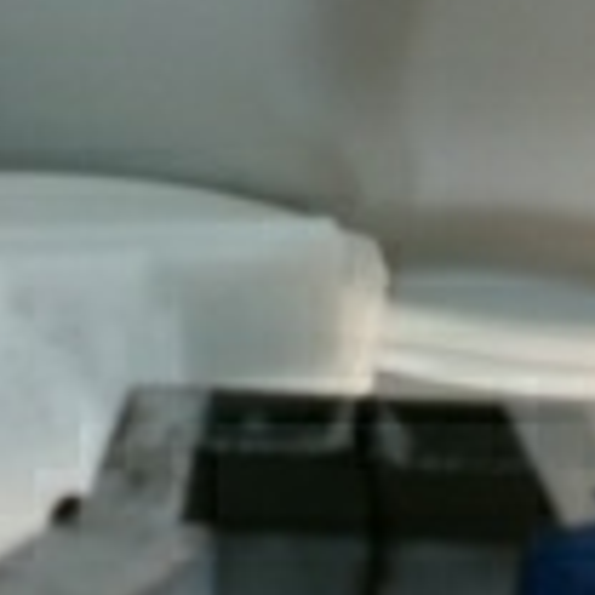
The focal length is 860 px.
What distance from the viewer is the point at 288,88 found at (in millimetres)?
77

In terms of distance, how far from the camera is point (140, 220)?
0.233 feet

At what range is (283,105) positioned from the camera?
0.077m

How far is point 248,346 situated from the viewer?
0.211 ft

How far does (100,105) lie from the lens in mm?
78

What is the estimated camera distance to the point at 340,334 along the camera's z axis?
0.072 metres

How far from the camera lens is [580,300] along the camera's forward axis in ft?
0.284

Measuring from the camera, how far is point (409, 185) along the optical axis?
0.081 meters

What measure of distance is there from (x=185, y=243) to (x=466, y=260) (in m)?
0.031

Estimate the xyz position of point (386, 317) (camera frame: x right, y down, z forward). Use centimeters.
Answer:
(0.8, 0.2, 7.9)

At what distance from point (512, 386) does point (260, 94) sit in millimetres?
35

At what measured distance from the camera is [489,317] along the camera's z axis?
0.268ft

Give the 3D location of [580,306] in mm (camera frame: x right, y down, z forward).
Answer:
(28, 1, 87)

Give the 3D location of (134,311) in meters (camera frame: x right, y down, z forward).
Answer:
(-0.012, 0.001, 0.063)
